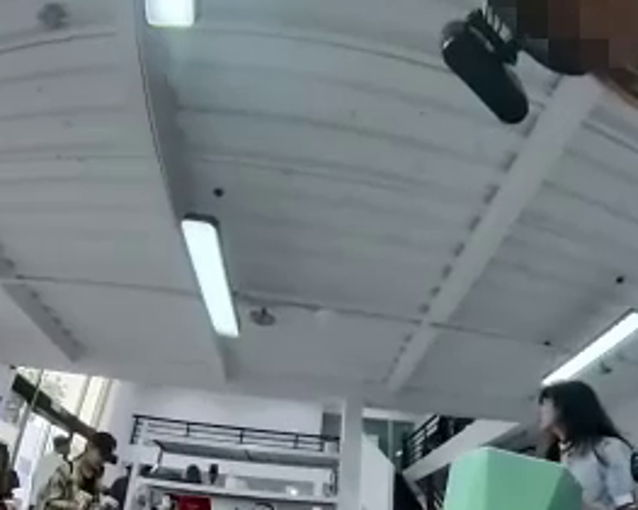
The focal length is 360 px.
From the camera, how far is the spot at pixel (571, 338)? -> 3.0 m
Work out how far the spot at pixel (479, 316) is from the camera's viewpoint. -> 3.0 m
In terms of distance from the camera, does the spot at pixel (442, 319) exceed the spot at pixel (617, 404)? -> nope
